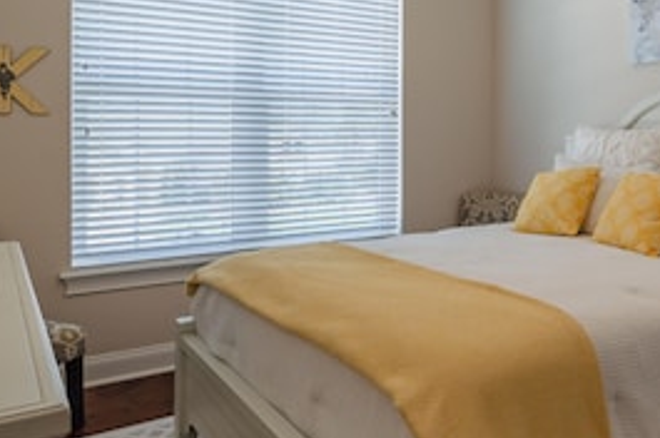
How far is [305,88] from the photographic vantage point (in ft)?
12.7

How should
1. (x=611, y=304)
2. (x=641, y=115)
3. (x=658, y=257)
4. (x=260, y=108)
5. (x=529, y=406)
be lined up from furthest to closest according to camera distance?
(x=260, y=108) > (x=641, y=115) > (x=658, y=257) > (x=611, y=304) > (x=529, y=406)

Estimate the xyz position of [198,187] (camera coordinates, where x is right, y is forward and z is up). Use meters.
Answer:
(-0.65, 3.68, 0.18)

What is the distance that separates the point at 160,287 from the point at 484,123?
221cm

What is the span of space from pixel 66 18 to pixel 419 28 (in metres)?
1.93

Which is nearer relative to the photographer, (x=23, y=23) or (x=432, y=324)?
(x=432, y=324)

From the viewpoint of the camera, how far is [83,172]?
11.3 feet

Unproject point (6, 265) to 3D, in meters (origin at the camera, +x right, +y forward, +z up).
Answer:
(-0.85, 2.05, -0.11)

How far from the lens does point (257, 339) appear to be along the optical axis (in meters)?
2.05

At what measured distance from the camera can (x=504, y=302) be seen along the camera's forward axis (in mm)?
1743

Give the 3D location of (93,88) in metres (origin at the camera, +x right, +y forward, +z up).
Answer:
(-1.09, 3.42, 0.64)

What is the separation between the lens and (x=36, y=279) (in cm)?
339

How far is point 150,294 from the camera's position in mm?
3598

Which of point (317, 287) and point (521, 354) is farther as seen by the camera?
point (317, 287)

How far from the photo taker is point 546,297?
1.81 m

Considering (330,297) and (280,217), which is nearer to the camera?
(330,297)

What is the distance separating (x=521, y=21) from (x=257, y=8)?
64.5 inches

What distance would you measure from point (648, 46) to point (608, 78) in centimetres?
33

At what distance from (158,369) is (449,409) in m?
2.51

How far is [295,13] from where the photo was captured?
378 centimetres

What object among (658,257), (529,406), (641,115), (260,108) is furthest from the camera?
(260,108)

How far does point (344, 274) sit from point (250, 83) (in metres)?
1.87

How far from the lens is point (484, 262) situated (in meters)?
2.35
